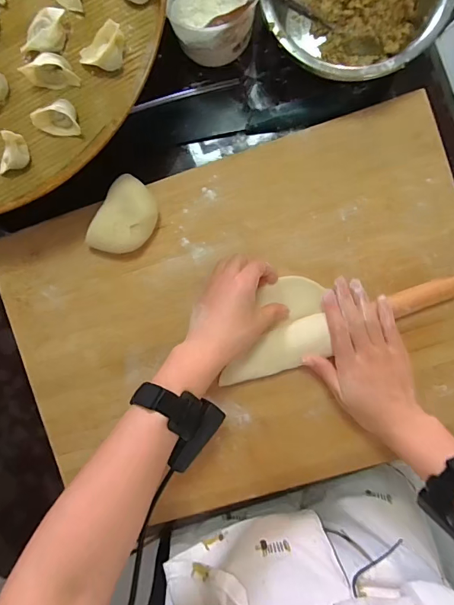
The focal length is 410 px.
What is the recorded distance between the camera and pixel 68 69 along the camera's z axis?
0.368 m

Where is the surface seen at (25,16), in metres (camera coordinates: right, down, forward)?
(-0.201, -0.285, 0.380)

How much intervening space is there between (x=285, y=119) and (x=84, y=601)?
490 millimetres

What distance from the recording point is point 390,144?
0.478 m

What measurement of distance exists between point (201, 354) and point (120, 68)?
0.284 meters

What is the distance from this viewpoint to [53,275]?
50.4 centimetres

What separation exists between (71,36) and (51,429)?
0.451 metres

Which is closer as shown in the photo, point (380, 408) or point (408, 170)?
point (380, 408)

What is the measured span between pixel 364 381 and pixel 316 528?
0.554ft

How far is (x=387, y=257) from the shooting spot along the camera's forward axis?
0.496m

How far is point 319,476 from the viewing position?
0.514 metres

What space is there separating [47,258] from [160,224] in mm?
151

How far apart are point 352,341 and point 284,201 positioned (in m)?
0.181

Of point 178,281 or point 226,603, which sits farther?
point 178,281

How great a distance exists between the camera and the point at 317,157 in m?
0.479

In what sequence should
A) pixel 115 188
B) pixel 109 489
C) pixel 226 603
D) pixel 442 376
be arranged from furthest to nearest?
pixel 442 376, pixel 115 188, pixel 226 603, pixel 109 489

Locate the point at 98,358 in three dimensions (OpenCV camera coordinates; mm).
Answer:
(-164, 70, 514)

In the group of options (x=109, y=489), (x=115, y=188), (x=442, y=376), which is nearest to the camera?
(x=109, y=489)

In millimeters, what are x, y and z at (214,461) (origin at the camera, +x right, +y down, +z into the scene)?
(-17, 204, 538)

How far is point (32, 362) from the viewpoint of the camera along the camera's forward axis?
1.697 feet

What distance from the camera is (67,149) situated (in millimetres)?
386

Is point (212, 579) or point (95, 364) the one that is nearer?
point (212, 579)

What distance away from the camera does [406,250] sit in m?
0.497
